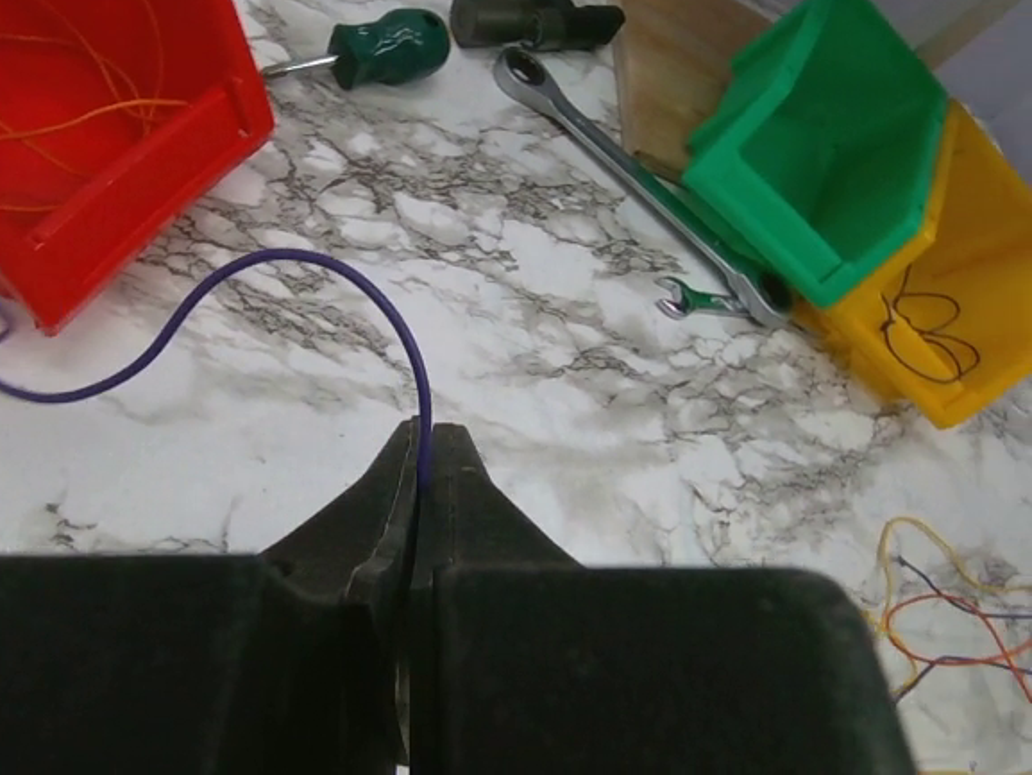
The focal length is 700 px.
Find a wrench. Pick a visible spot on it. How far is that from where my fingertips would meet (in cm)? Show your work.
Where the fingertips would meet: at (434, 442), depth ≈ 14.9 cm
Wrench: at (764, 299), depth ≈ 41.3 cm
Forward = object depth − fingertip depth = 41.3 − 14.9 = 26.4 cm
Right of the fingertips ≈ 18.4 cm
Down from the fingertips ≈ -5.1 cm
Distance = √(forward² + right² + down²) = √(26.4² + 18.4² + (-5.1)²) = 32.6 cm
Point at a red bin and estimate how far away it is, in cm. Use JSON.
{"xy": [79, 15], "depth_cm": 26.0}
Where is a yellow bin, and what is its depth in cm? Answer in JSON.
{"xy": [950, 358], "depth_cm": 45.8}
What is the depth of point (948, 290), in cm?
50.1
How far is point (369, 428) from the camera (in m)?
0.28
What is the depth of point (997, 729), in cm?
38.6
